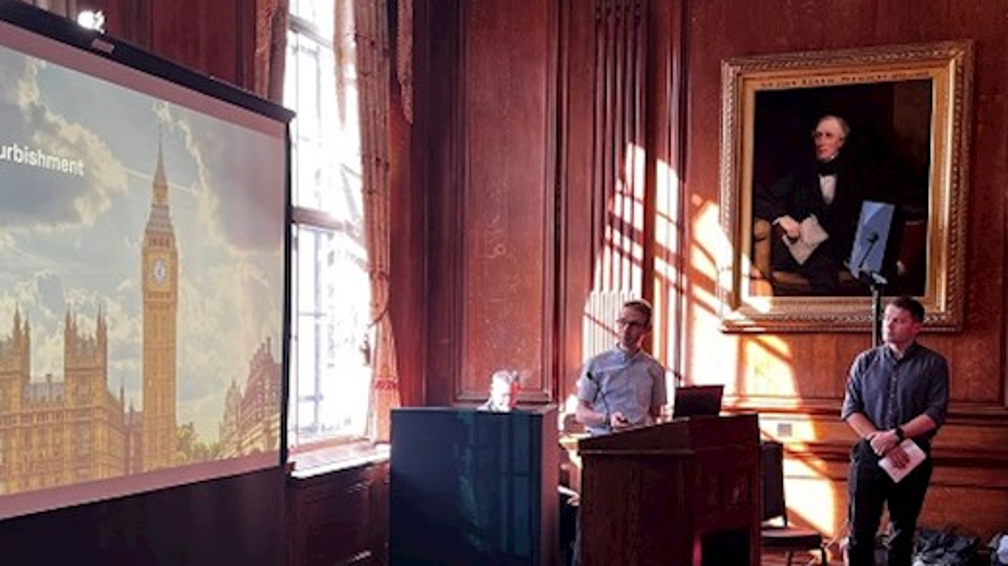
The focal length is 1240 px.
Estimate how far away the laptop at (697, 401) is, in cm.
536.3
